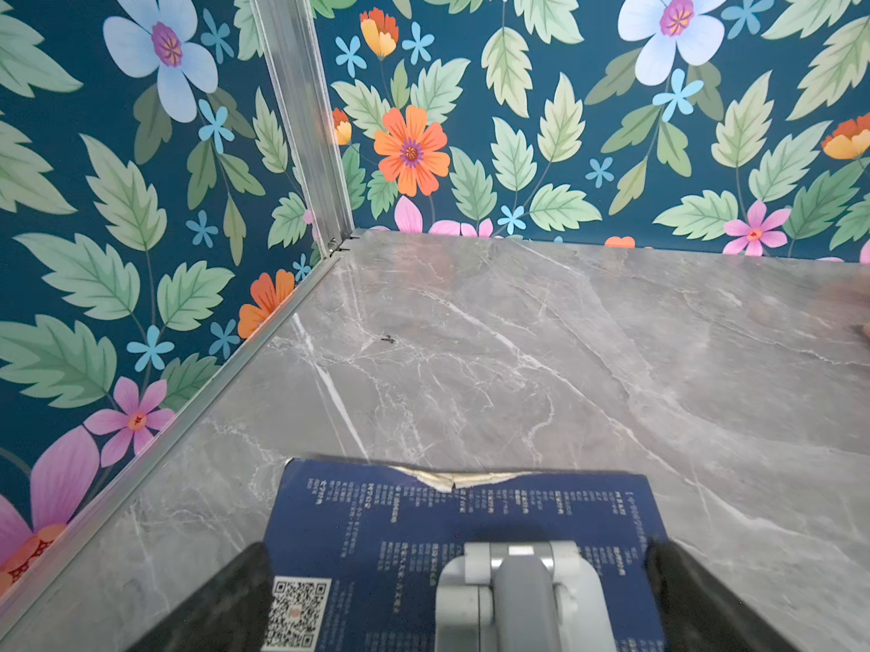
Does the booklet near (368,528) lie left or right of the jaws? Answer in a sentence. Measured against the claw, the booklet near (368,528) lies left.
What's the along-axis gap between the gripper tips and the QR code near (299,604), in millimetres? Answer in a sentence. Projected onto the approach axis, the distance from the fingertips to the QR code near (299,604) comes to 35 millimetres.
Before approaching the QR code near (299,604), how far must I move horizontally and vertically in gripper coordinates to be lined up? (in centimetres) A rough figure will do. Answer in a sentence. The sideways and vertical offset from the gripper's axis to the QR code near (299,604) is 7 centimetres left and 7 centimetres down.
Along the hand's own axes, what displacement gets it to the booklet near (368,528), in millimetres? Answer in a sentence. Using the gripper's own axes, the move from the fingertips to the booklet near (368,528) is 44 millimetres left, 63 millimetres down and 62 millimetres forward.
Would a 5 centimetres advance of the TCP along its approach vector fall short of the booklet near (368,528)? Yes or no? Yes.
